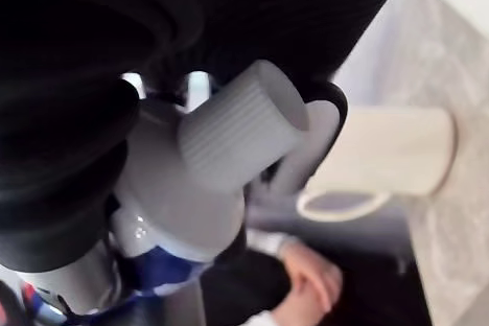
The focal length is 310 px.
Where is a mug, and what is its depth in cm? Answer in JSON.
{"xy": [391, 152], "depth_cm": 25.6}
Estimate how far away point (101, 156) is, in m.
0.068
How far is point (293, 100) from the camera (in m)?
0.077
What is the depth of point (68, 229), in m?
0.071
